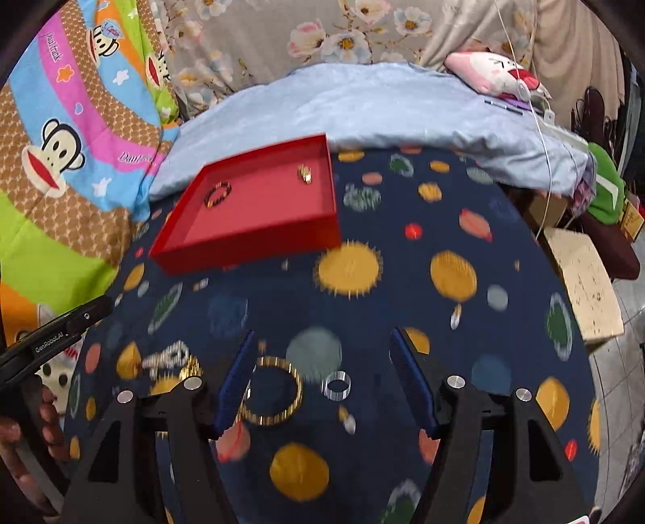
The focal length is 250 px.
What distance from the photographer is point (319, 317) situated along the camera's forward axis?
225 mm

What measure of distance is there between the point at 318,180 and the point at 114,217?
0.44 meters

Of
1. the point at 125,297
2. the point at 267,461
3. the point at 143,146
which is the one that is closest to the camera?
the point at 267,461

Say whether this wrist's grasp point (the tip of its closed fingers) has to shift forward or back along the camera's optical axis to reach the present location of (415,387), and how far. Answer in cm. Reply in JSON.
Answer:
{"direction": "back", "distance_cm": 5.1}

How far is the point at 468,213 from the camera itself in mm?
277

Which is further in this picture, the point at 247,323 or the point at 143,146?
the point at 143,146

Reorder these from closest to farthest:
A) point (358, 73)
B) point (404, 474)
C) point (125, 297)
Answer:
point (404, 474) → point (125, 297) → point (358, 73)

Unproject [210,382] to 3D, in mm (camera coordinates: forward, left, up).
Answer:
(74, 39, -39)

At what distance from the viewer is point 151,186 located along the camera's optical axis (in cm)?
45.0

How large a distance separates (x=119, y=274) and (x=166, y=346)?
23.4 cm

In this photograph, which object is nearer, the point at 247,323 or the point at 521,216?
the point at 247,323

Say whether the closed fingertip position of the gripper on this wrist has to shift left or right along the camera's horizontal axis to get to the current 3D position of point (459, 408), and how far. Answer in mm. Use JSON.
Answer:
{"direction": "right", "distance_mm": 40}

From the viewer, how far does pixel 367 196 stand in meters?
0.32

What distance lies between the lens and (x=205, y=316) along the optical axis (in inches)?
9.66

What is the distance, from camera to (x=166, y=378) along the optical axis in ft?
0.68

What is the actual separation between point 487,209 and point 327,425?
31.5 cm

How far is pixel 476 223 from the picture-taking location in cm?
26.4

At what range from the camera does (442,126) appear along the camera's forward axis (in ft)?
1.29

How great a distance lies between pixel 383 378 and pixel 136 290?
13.92 inches

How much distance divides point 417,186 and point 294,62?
99.7 cm

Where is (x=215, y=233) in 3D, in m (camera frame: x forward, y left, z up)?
(0.334, 0.157, 0.054)

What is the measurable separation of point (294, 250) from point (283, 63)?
1.08 metres

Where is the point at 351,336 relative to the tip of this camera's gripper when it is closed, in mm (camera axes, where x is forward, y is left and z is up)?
(79, -22, -19)

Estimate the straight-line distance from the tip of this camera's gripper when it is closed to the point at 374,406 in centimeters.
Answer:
8.4

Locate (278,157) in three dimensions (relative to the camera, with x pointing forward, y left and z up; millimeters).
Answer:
(411, 82, 204)

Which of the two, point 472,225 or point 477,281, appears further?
point 472,225

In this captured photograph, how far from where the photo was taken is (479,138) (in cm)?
36.8
